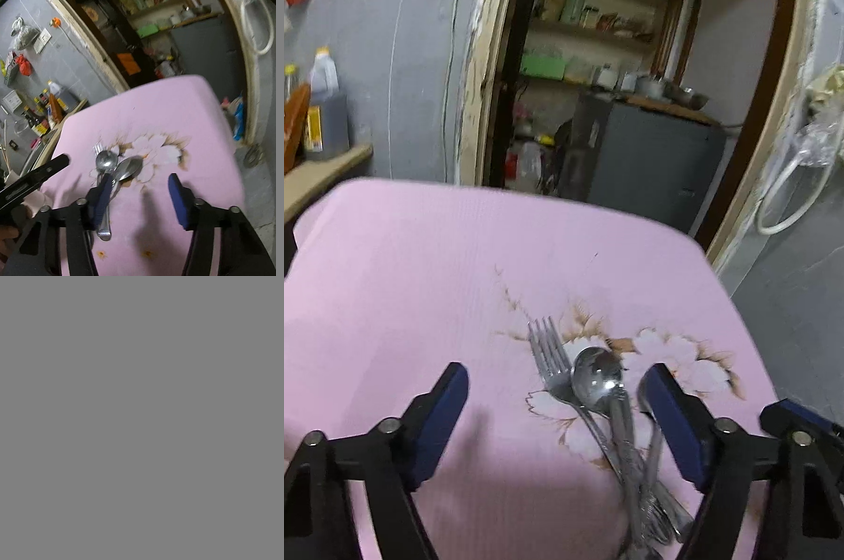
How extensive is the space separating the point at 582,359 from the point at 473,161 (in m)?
0.532

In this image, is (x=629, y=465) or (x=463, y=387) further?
(x=629, y=465)

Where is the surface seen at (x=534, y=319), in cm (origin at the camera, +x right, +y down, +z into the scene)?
(-2.4, 3.2, 23.4)

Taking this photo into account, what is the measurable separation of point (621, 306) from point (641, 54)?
6.244ft

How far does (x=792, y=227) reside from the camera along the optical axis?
599 millimetres

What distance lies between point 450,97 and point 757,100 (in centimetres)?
76.7

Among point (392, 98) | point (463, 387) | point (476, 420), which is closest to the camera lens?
point (463, 387)

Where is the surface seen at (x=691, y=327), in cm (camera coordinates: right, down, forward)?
(12.4, 4.6, 26.0)

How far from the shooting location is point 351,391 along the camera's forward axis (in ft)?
0.479

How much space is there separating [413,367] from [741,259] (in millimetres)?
871

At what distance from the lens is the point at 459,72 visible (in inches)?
16.77

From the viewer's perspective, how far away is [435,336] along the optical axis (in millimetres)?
199

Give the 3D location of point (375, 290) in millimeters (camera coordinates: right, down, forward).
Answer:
(-160, 8, 209)

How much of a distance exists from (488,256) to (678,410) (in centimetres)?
22.9

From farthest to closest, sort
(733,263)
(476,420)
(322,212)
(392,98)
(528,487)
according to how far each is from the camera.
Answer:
(733,263) → (392,98) → (322,212) → (476,420) → (528,487)

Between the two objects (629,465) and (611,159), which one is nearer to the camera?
(629,465)

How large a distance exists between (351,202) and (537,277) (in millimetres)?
224

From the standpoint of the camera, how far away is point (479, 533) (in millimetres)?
105

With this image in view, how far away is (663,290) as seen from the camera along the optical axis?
0.293 metres

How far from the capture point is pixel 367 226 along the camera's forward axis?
240mm

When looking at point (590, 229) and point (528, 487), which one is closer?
point (528, 487)

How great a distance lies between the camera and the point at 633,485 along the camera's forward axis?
140 millimetres

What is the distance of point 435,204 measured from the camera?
28.4 centimetres
